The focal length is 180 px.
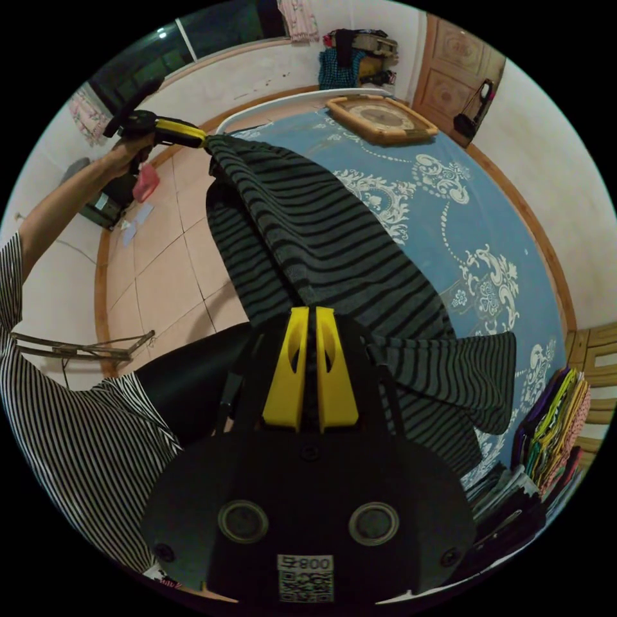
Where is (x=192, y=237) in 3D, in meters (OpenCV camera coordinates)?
(-0.887, -0.575, 1.120)

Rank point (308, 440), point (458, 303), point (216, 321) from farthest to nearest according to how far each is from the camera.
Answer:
1. point (216, 321)
2. point (458, 303)
3. point (308, 440)

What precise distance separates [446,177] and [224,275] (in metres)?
1.222

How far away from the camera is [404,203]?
417 mm

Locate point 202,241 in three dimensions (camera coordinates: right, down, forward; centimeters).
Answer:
(-77.1, -52.0, 110.2)

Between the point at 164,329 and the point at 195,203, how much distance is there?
3.470 feet

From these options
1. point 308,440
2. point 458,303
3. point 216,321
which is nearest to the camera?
point 308,440

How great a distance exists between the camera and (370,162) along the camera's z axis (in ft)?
1.471

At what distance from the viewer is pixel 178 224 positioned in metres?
1.162

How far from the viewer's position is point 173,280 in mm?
1080

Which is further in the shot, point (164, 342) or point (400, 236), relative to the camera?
point (164, 342)

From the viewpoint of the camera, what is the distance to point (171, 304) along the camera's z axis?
3.456 feet

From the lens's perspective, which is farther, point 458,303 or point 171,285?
point 171,285

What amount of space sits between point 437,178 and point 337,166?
13.92 inches

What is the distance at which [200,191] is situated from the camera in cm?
119.6

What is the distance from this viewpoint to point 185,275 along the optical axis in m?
1.073

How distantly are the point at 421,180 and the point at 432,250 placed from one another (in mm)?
276

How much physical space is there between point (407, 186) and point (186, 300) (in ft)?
4.355

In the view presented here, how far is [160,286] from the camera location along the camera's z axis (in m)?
1.090

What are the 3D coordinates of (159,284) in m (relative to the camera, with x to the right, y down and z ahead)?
(-1.169, -0.227, 1.095)

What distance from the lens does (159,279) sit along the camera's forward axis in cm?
110.3

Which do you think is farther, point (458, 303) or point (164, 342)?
point (164, 342)

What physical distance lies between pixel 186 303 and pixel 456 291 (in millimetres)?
1371
